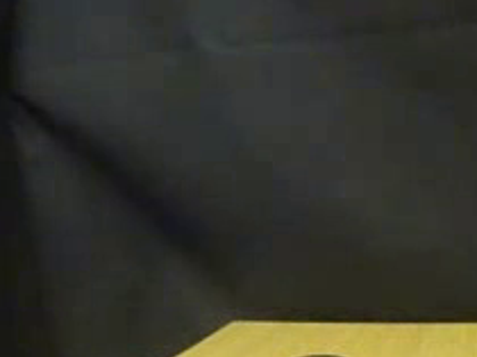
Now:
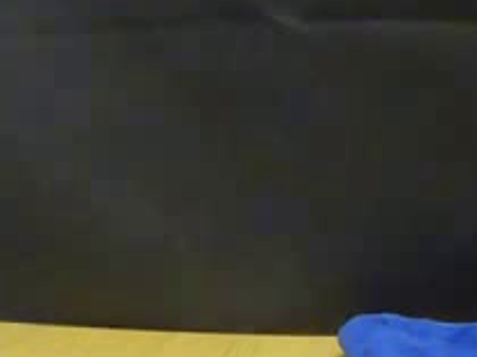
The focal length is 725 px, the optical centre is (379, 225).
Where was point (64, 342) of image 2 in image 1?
[321, 336]
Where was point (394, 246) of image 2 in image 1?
out of view
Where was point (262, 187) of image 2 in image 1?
out of view
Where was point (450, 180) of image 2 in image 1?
out of view
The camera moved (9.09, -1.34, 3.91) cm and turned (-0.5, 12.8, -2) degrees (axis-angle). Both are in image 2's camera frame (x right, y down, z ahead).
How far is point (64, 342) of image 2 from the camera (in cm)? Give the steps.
Same point in image 1: (321, 336)
Lens distortion: too large to triangulate
Estimated depth ≈ 67.0 cm
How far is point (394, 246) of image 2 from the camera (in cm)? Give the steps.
Same point in image 1: out of view, so can't triangulate
Estimated depth ≈ 67.7 cm
